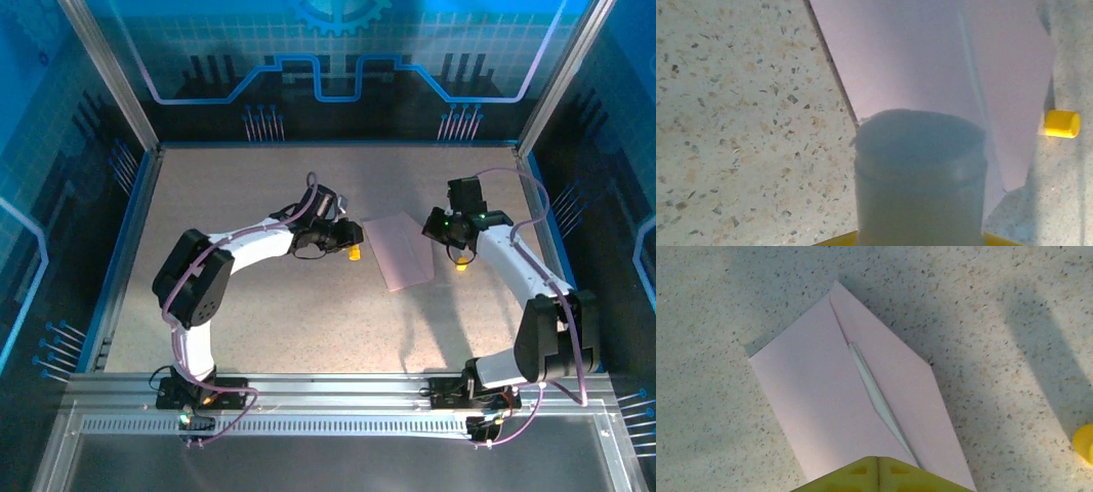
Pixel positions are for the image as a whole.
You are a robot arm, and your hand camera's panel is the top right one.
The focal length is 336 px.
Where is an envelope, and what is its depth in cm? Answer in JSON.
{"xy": [914, 34], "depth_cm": 19.6}
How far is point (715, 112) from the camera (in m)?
0.13
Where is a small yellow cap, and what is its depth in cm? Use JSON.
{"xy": [1060, 124], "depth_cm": 32.1}
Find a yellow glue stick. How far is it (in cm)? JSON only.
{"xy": [919, 196], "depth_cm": 4.9}
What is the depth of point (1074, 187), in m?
0.40
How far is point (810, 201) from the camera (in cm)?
16.0
